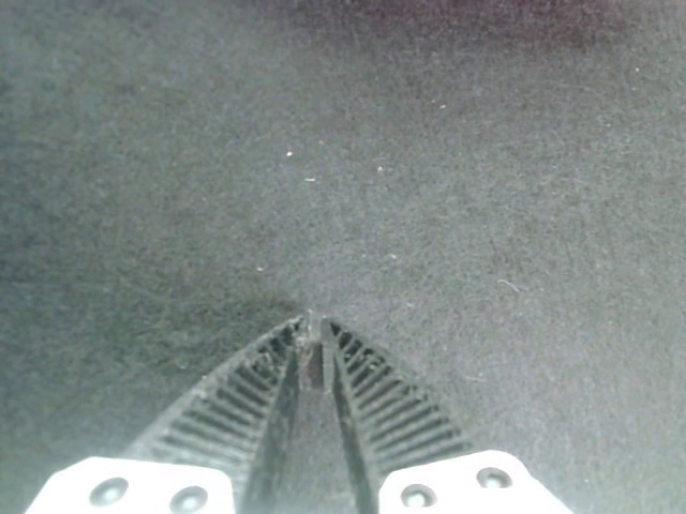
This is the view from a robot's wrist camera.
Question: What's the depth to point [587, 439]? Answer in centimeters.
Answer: I'd say 15.4 cm.

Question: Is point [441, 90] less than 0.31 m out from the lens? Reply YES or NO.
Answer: YES.

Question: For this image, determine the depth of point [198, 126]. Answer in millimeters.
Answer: Roughly 141 mm.

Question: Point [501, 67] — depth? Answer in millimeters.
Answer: Close to 161 mm.

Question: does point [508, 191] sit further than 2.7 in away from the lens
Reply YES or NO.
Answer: YES.

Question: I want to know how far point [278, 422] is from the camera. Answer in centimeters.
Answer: Close to 10.3 cm.

